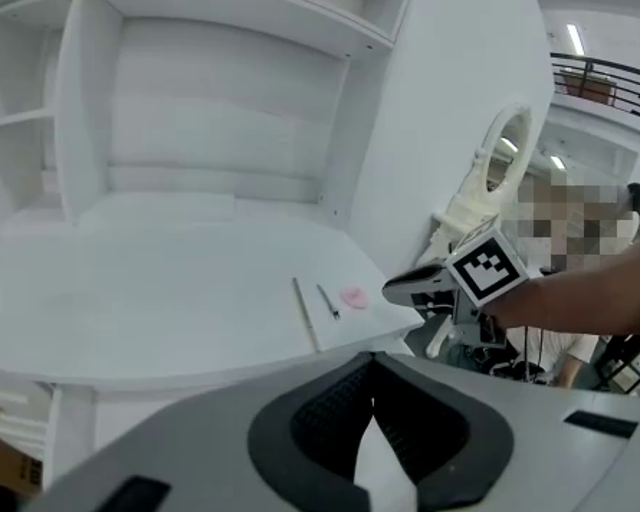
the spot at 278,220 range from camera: 60.7 cm
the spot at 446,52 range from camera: 58.5 cm
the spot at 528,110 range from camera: 80.3 cm
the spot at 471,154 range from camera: 94.8 cm
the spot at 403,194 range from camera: 94.7 cm
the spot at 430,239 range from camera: 118.6 cm
